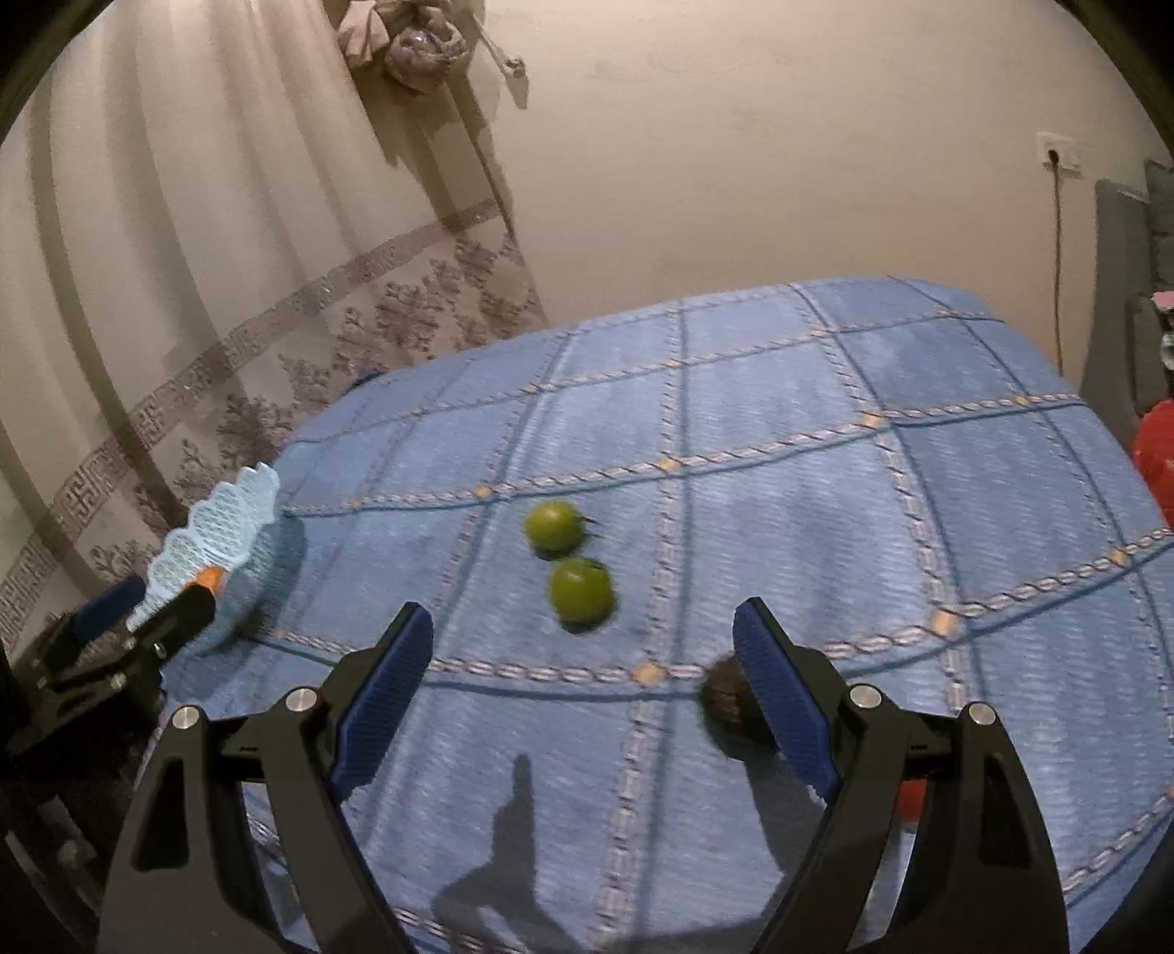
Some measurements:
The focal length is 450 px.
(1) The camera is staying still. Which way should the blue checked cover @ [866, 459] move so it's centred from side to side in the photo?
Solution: Left.
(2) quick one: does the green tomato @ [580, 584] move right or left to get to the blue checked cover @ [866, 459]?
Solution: Right.
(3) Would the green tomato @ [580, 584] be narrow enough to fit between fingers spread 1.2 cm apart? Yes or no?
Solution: No.
